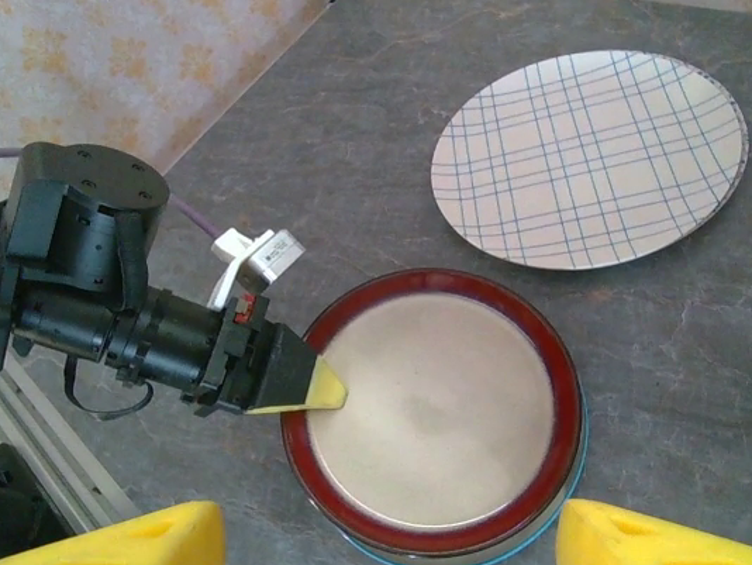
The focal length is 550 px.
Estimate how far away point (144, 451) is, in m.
0.49
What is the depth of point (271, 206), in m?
0.60
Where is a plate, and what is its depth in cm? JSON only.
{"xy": [590, 158], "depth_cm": 47.7}
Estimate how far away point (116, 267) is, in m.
0.30
